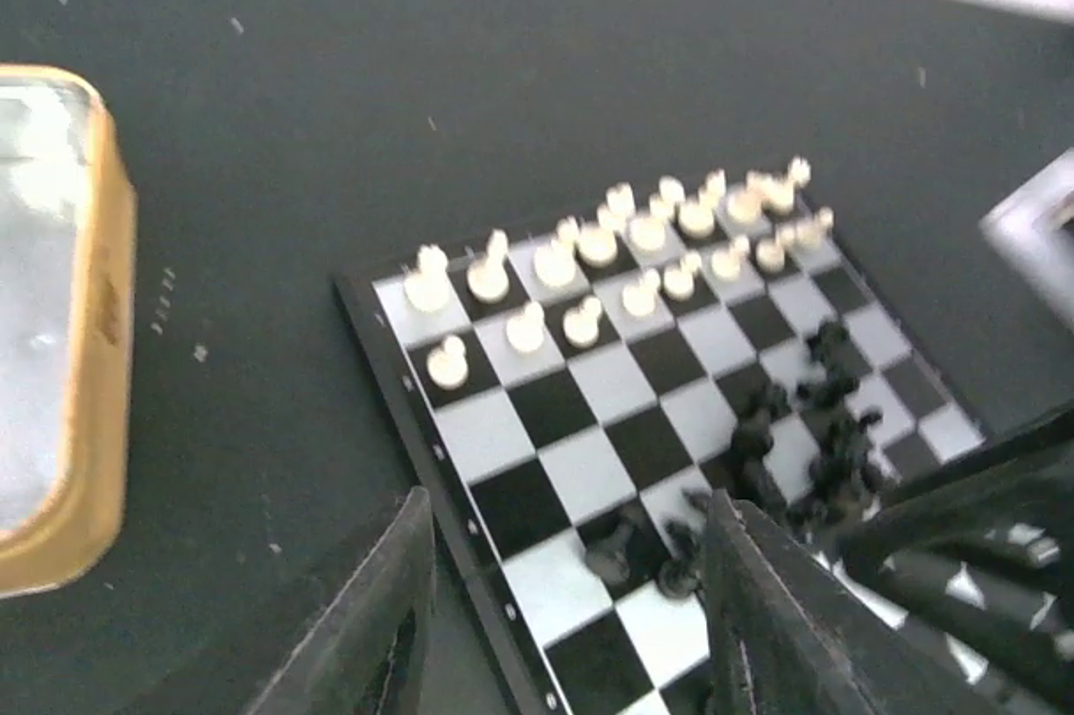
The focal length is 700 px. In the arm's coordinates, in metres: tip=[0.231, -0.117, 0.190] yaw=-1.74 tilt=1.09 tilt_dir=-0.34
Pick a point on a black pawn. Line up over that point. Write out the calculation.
Black pawn: pixel (606, 558)
Where the gripper would land: (414, 681)
Gap right in the image ≈ 0.062 m
Gap up in the image ≈ 0.041 m
Image right, in the arm's axes = (cos(yaw), sin(yaw)) = (cos(-1.74), sin(-1.74)) = (-0.168, -0.986)
Image up, in the arm's axes = (-sin(yaw), cos(yaw)) = (0.986, -0.168)
Move = gap right × image right + gap up × image up = 0.062 × (-0.168, -0.986) + 0.041 × (0.986, -0.168) = (0.030, -0.068) m
New position = tip + move = (0.231, -0.117) + (0.030, -0.068) = (0.261, -0.185) m
Length of the move = √(0.030² + (-0.068)²) = 0.074 m
Lined up before the move (within 0.02 m)? 0.074 ≥ 0.02, so no
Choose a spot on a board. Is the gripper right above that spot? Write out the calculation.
Board: pixel (555, 435)
Where the gripper would land: (414, 681)
Gap right in the image ≈ 0.044 m
Gap up in the image ≈ 0.092 m
Image right, in the arm's axes = (cos(yaw), sin(yaw)) = (cos(-1.74), sin(-1.74)) = (-0.168, -0.986)
Image up, in the arm's axes = (-sin(yaw), cos(yaw)) = (0.986, -0.168)
Move = gap right × image right + gap up × image up = 0.044 × (-0.168, -0.986) + 0.092 × (0.986, -0.168) = (0.083, -0.059) m
New position = tip + move = (0.231, -0.117) + (0.083, -0.059) = (0.314, -0.176) m
Length of the move = √(0.083² + (-0.059)²) = 0.102 m
Lined up (within 0.02 m)? 0.102 ≥ 0.02, so no
